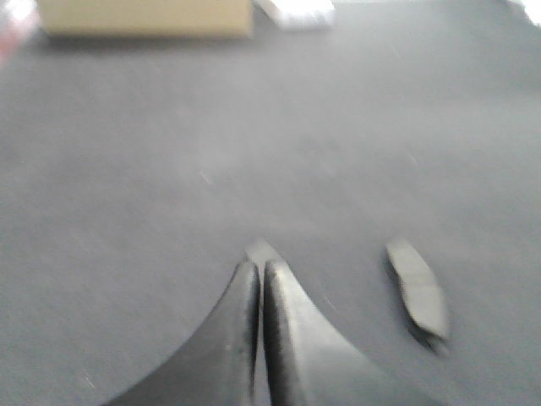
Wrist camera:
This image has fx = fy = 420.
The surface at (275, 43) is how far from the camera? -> About 37.0 in
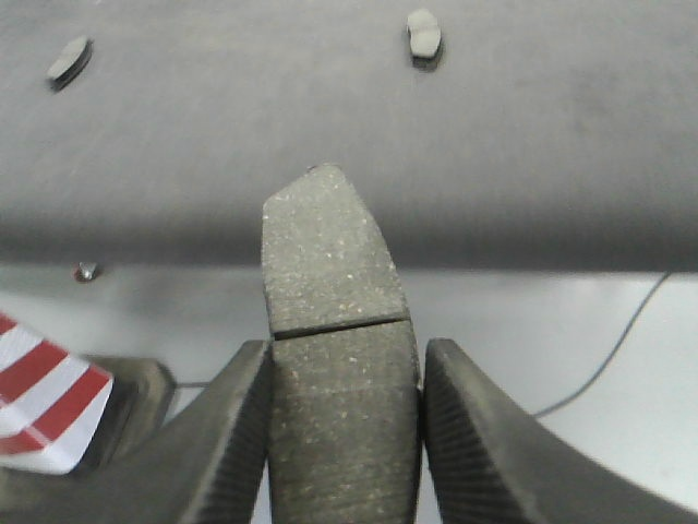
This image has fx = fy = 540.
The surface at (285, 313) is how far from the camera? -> About 5.0 in
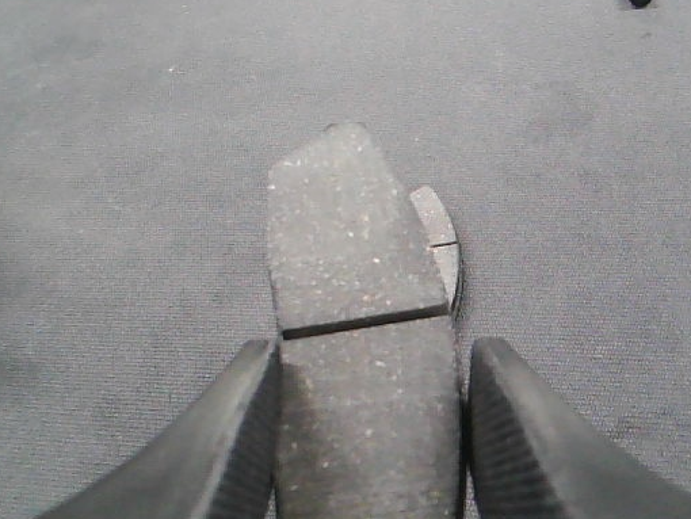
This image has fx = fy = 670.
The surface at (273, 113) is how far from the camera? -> About 19.7 in
